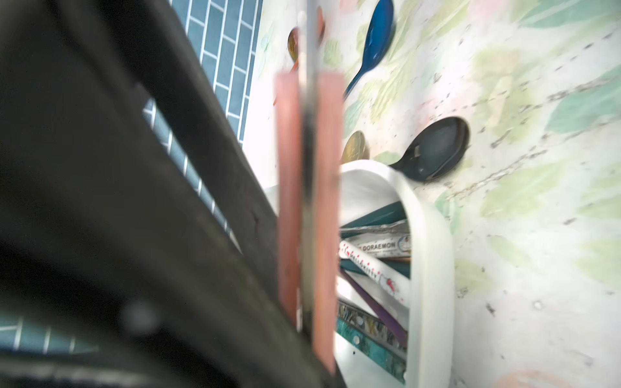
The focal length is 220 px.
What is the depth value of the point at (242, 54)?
Approx. 611 mm
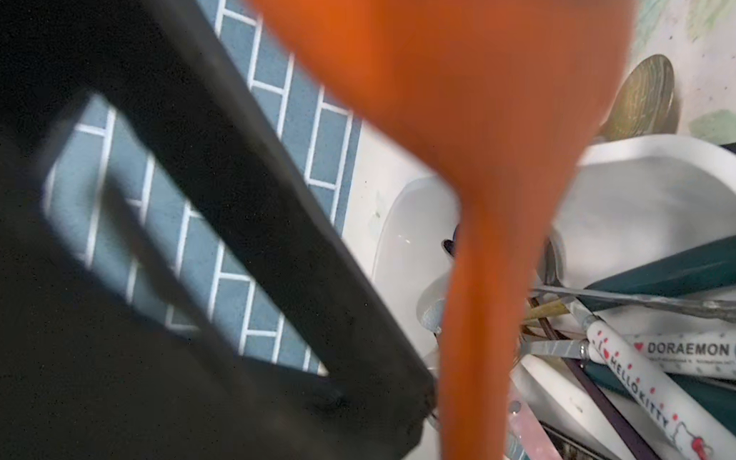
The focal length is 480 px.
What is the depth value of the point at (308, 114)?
Approx. 640 mm
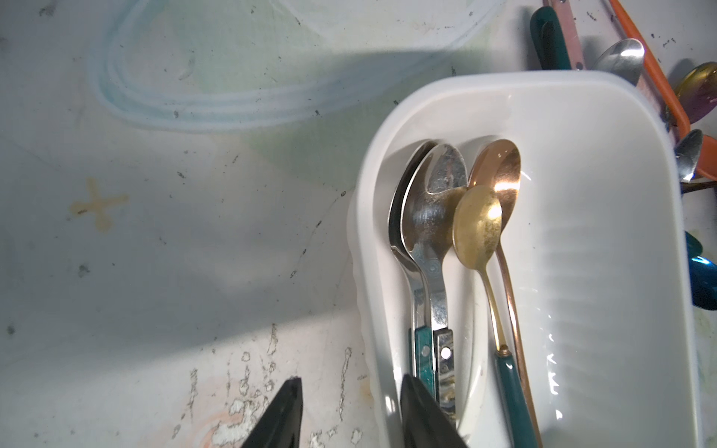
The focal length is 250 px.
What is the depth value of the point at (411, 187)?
Approx. 121 mm
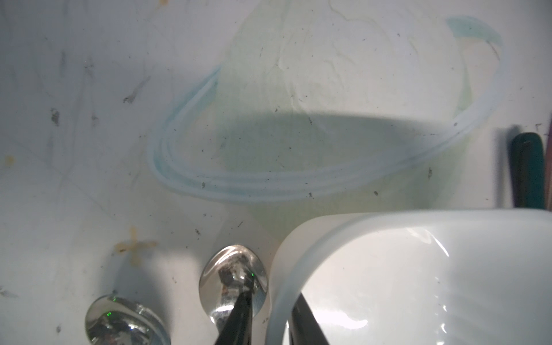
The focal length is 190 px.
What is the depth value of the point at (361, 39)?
Approx. 135 mm
